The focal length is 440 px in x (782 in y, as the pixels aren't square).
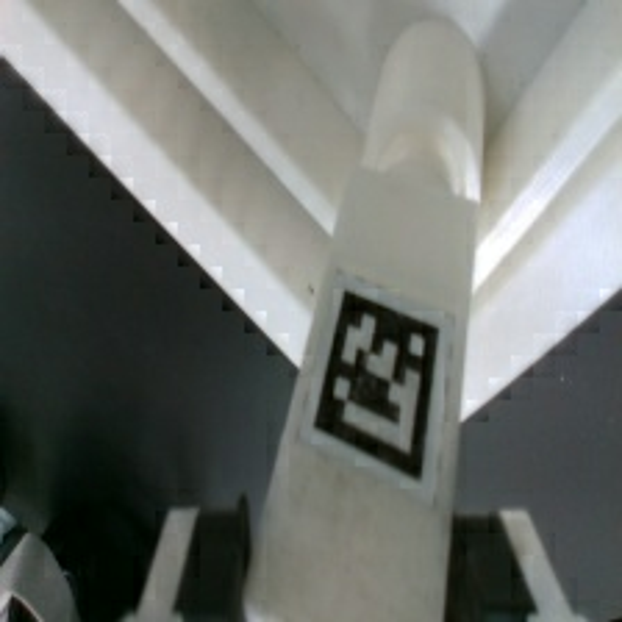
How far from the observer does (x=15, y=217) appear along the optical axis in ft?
0.804

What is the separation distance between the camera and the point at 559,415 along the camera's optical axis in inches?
7.25

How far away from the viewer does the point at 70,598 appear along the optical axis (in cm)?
39.3

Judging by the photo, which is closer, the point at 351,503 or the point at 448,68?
the point at 351,503

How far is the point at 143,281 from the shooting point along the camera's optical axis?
0.235 metres

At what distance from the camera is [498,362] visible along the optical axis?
13.8cm

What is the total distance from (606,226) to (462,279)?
0.172ft

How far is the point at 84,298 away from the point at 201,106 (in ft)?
0.494

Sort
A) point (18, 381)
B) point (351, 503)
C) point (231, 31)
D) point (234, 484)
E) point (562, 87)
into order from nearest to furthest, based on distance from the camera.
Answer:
point (351, 503), point (562, 87), point (231, 31), point (234, 484), point (18, 381)

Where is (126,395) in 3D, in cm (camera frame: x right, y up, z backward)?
(-12.8, -3.4, -29.8)

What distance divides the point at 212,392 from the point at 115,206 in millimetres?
82

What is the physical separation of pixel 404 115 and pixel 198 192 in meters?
0.071

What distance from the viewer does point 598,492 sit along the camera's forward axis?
0.650ft

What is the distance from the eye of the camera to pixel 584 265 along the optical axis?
0.374 ft

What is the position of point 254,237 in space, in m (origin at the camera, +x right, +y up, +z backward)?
(-0.021, 0.013, -0.151)

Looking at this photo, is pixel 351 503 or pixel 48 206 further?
pixel 48 206

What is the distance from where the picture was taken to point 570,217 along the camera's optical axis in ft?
0.360

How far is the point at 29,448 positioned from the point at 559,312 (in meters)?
0.434

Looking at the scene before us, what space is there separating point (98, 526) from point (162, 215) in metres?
0.345

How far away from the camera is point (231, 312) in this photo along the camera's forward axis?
223mm

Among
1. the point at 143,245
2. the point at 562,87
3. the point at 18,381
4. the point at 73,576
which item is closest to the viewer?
the point at 562,87

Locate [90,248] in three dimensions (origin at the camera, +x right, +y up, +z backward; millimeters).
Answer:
(-121, 17, -236)

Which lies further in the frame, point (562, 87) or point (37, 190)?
point (37, 190)
